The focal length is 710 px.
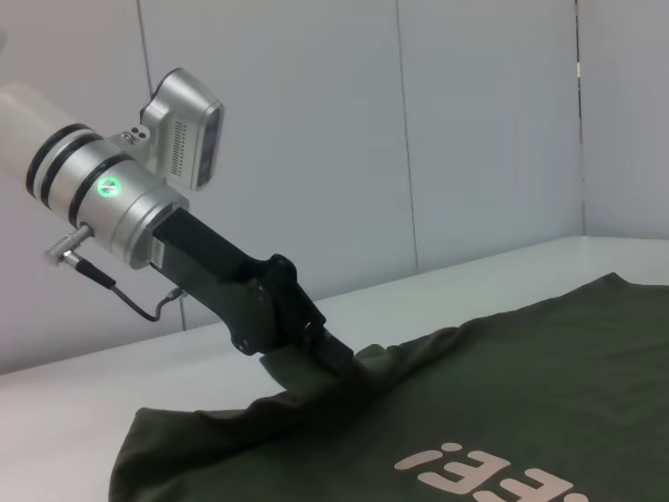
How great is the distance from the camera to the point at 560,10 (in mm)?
1230

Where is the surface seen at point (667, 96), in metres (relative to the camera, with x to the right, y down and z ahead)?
(0.523, -0.244, 1.117)

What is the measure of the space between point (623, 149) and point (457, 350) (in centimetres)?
70.6

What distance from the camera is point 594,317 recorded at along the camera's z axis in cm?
73.5

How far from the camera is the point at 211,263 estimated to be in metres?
0.46

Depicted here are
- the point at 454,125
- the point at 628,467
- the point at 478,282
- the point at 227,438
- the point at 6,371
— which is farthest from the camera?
the point at 454,125

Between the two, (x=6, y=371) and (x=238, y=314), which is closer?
(x=238, y=314)

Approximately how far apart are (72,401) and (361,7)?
2.174ft

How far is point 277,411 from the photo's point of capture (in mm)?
510

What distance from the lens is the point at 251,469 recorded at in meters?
0.46

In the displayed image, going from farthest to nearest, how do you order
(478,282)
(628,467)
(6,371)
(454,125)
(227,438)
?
(454,125), (478,282), (6,371), (227,438), (628,467)

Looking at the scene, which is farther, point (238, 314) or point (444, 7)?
point (444, 7)

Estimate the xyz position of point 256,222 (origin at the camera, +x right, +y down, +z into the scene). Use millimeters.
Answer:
(-104, -38, 952)

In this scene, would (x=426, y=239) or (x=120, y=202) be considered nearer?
(x=120, y=202)

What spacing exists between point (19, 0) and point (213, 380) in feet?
1.53

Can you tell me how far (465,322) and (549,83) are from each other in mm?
673

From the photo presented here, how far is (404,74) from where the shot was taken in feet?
3.50

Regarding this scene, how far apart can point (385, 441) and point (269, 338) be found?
107 millimetres

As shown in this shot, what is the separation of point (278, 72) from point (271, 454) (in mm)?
608

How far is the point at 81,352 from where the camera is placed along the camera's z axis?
33.11 inches

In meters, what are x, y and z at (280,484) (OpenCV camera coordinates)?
(-0.032, 0.142, 0.436)

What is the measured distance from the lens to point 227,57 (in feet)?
3.01

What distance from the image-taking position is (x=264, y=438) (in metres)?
0.50
